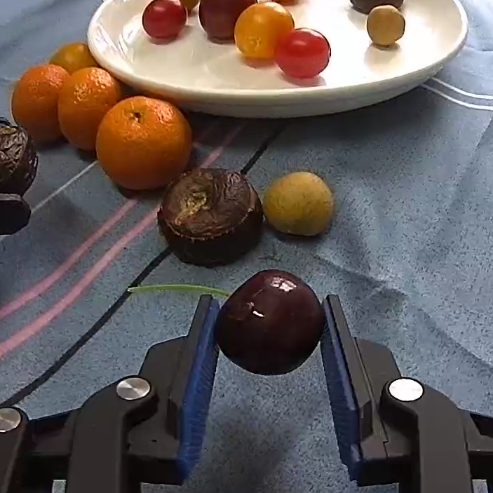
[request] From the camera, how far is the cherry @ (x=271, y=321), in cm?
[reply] approximately 10.5 cm
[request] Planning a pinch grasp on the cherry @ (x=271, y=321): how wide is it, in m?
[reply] approximately 0.026 m
